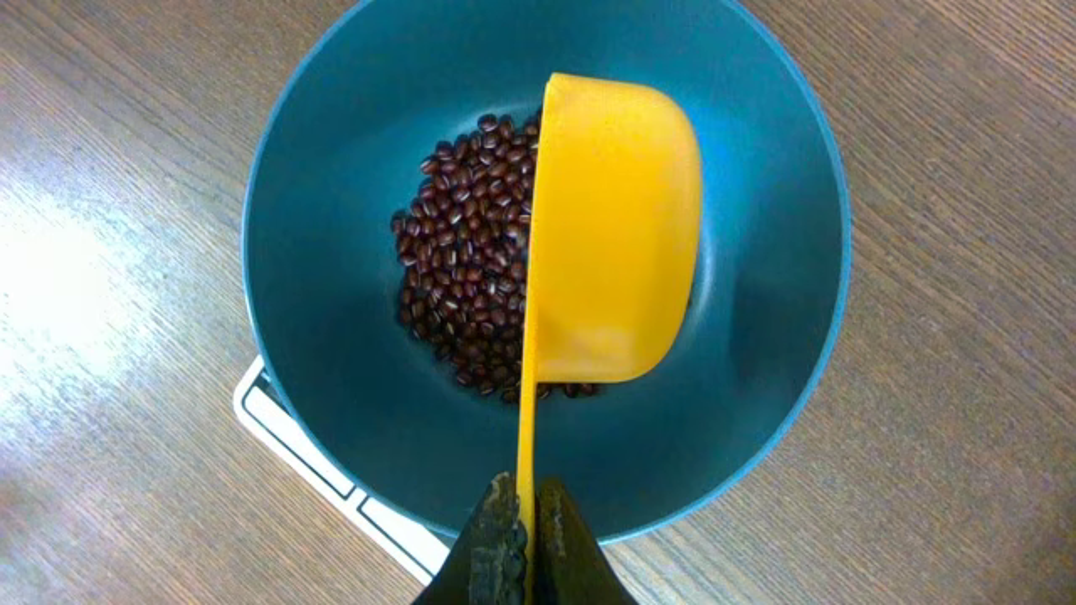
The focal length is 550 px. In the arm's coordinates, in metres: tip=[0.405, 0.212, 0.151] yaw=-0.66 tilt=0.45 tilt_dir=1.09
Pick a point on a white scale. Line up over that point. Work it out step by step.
White scale: pixel (400, 536)
Spot straight below the gripper: (561, 393)
Offset right in the picture: about -0.074 m
Offset up in the picture: about -0.070 m
Picture right, in the arm's axes = (cos(yaw), sin(yaw)) = (cos(-0.66), sin(-0.66)) = (0.790, -0.613)
Picture up, in the arm's axes = (-sin(yaw), cos(yaw)) = (0.613, 0.790)
Move = offset right * picture right + offset up * picture up = -0.074 * (0.790, -0.613) + (-0.070) * (0.613, 0.790) = (-0.101, -0.010) m
New position = tip + move = (0.405, 0.212) + (-0.101, -0.010) = (0.304, 0.202) m
Length of the move = sqrt((-0.101)^2 + (-0.010)^2) = 0.101 m
Already lined up (within 0.02 m)? 0.101 >= 0.02, so no
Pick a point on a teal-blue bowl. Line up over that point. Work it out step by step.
Teal-blue bowl: pixel (424, 64)
Spot straight below the gripper: (561, 393)
Offset right in the picture: about -0.045 m
Offset up in the picture: about 0.115 m
Picture right, in the arm's axes = (cos(yaw), sin(yaw)) = (cos(-0.66), sin(-0.66)) = (0.790, -0.613)
Picture up, in the arm's axes = (-sin(yaw), cos(yaw)) = (0.613, 0.790)
Move = offset right * picture right + offset up * picture up = -0.045 * (0.790, -0.613) + 0.115 * (0.613, 0.790) = (0.035, 0.118) m
New position = tip + move = (0.405, 0.212) + (0.035, 0.118) = (0.440, 0.330) m
Length of the move = sqrt(0.035^2 + 0.118^2) = 0.123 m
Already lined up (within 0.02 m)? 0.123 >= 0.02, so no
